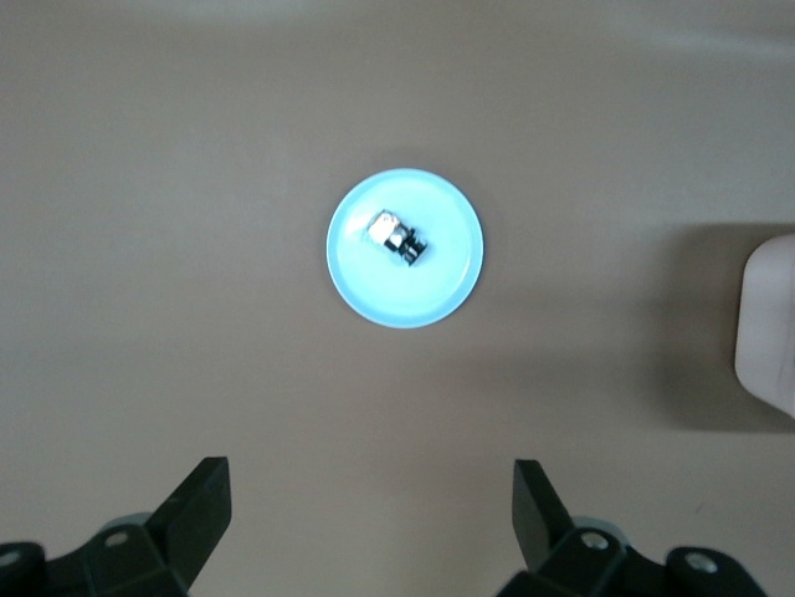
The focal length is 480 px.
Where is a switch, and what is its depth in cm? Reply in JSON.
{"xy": [398, 238], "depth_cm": 56.8}
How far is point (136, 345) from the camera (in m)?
0.613
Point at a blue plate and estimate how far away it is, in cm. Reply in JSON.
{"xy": [441, 280], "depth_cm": 58.5}
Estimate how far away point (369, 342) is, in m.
0.603
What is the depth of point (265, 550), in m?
0.641
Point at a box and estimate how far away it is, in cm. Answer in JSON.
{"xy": [770, 328], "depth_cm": 50.6}
